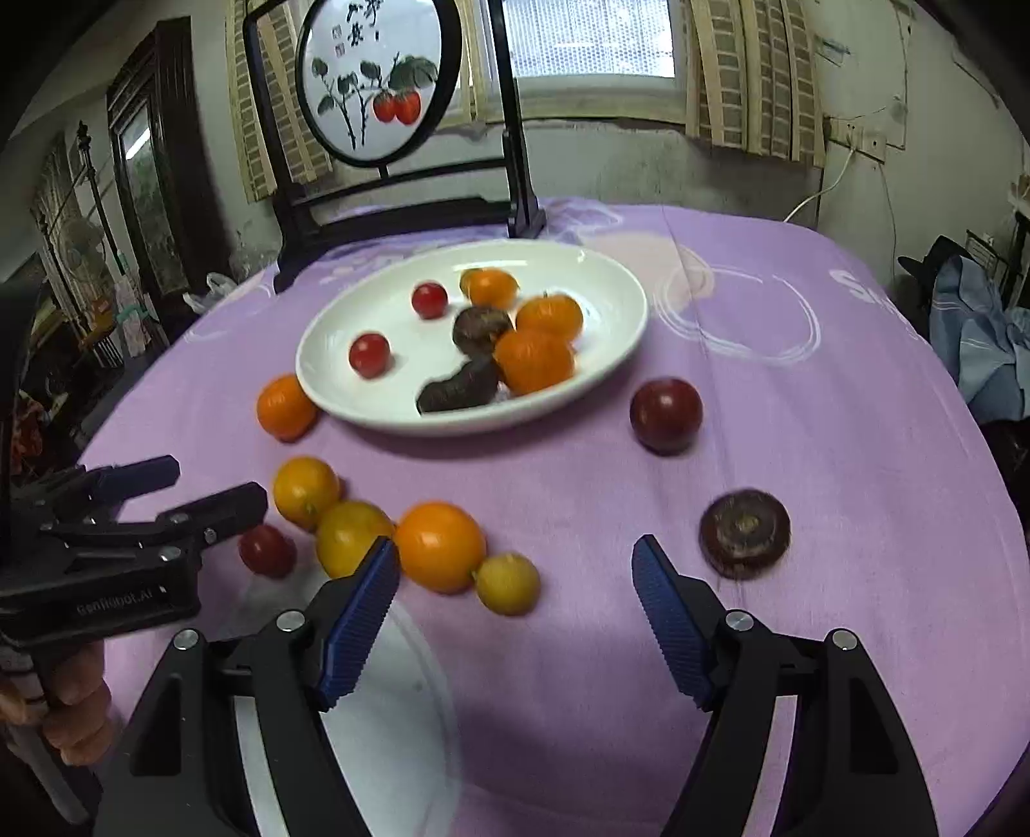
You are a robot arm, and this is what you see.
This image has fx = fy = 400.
Q1. Would the left-right distance between the small yellow fruit at column 508, row 583 and the red tomato at column 267, row 550 start shrinking if the small yellow fruit at column 508, row 583 rolled toward the right of the picture?
A1. no

Q2. Were the red tomato at column 267, row 550 and the dark red fruit at column 666, row 414 swapped, would the camera then see the red tomato at column 267, row 550 to the right or left of the dark red fruit at column 666, row 414?
A2. right

Q3. If paper is unrolled rightward across the image from beyond both, which of the dark red fruit at column 666, row 414 or the small yellow fruit at column 508, row 583 vanishes under it first?
A3. the small yellow fruit

Q4. If you crop this photo from the bottom edge upward, is the red tomato at column 267, row 550 the last of the two to be cut away, compared with the dark red fruit at column 666, row 414?
A4. no

Q5. If the hand sits mid-frame, which side of it, left or right, has more room to spare because of the white oval plate at column 335, row 380?
A5. right

